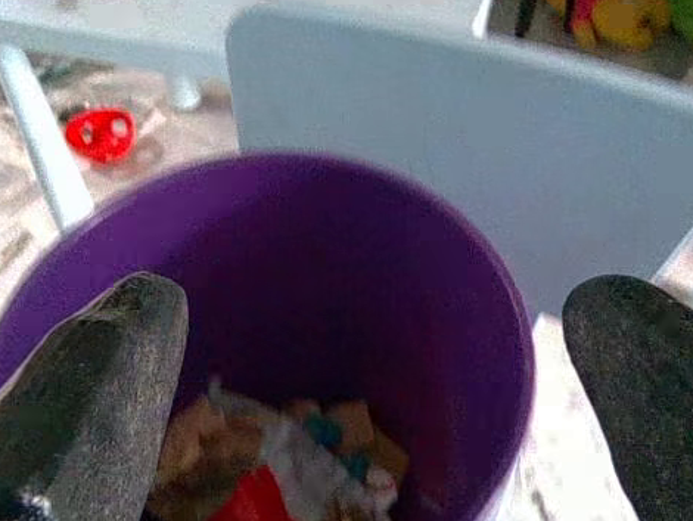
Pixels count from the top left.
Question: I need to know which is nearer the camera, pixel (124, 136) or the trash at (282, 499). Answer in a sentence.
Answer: Comparing pixel (124, 136) with the trash at (282, 499), the nearer to the camera is the trash at (282, 499).

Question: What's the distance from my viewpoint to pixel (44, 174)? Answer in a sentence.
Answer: The estimated depth of pixel (44, 174) from the camera is 104.9 centimetres.

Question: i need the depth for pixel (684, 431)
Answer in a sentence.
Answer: In this image, the depth of pixel (684, 431) is roughly 7.4 centimetres.

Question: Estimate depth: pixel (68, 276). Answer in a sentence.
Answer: From the viewpoint of this photo, pixel (68, 276) is 34.3 centimetres away.

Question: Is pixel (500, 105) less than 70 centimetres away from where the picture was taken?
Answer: Yes.

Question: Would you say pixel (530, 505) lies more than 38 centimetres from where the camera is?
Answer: Yes.

